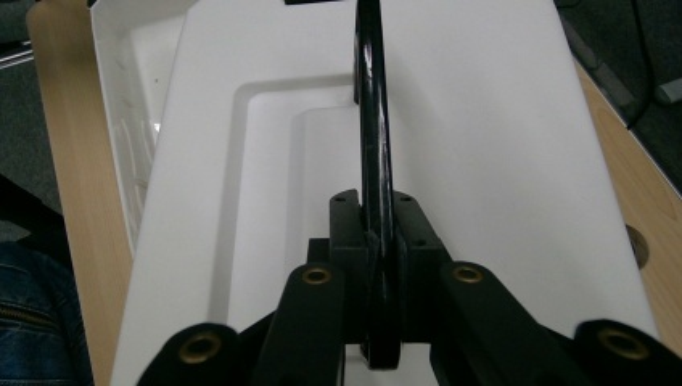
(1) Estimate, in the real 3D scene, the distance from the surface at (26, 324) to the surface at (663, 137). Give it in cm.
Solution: 150.1 cm
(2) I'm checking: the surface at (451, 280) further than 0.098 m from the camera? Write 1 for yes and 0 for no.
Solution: 0
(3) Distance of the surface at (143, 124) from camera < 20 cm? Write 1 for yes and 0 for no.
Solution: 0
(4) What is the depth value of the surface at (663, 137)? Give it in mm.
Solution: 1063 mm
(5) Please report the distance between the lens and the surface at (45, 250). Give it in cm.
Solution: 42.8 cm
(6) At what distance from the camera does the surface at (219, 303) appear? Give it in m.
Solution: 0.146 m
